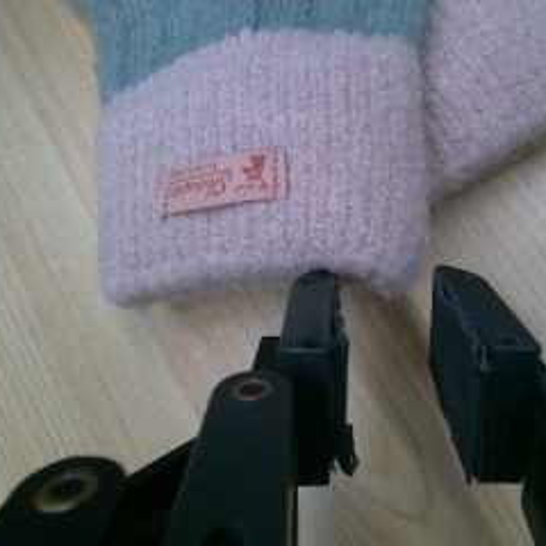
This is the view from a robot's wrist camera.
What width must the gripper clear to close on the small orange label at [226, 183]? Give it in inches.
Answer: I'd say 0.5 in.
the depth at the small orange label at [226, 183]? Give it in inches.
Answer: 4.4 in, roughly.
